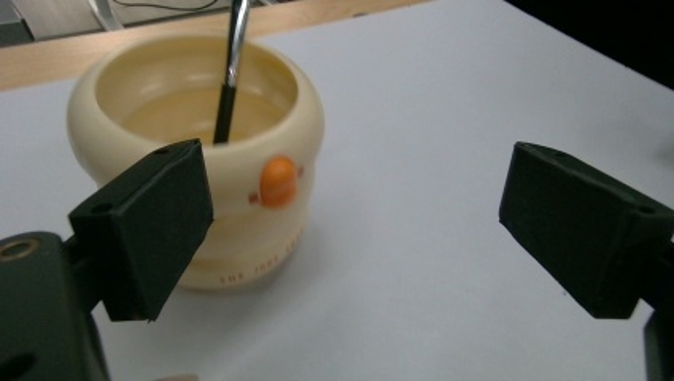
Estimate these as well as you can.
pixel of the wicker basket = Not in frame.
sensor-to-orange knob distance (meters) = 0.127
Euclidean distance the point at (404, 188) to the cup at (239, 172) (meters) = 0.164
